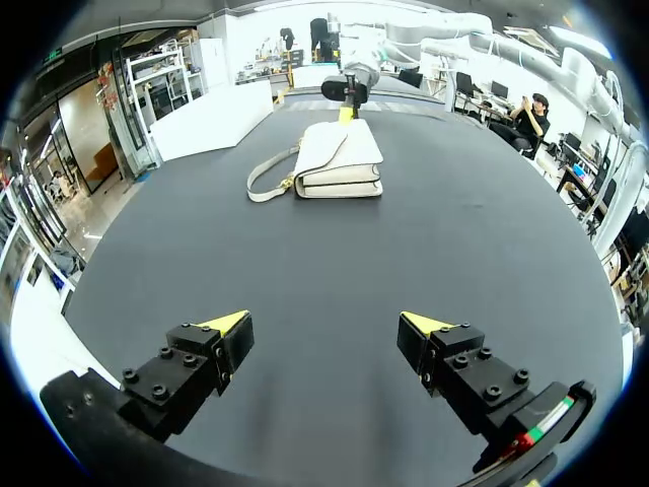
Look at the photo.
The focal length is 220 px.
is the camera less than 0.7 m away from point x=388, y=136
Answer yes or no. Yes.
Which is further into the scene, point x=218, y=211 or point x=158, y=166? point x=158, y=166
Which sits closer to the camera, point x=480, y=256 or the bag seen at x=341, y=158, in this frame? point x=480, y=256
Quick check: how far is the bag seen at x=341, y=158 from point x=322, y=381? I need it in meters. 0.298
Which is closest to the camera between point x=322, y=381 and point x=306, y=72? point x=322, y=381
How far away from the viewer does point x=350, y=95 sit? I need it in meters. 0.417
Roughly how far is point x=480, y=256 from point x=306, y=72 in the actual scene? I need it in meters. 1.601
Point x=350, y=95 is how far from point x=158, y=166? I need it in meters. 0.643
